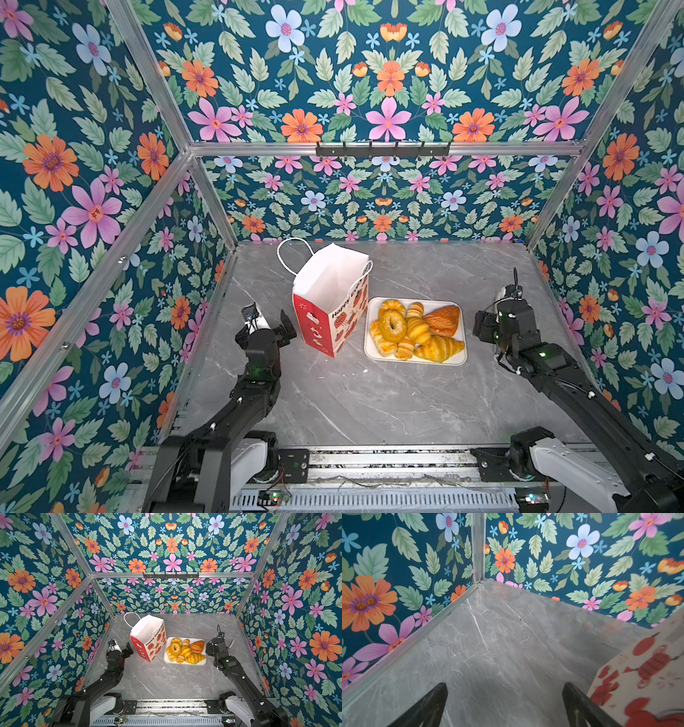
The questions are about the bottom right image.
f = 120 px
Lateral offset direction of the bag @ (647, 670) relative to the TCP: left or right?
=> right
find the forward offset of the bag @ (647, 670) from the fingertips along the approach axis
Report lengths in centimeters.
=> The bag @ (647, 670): 4.0cm.
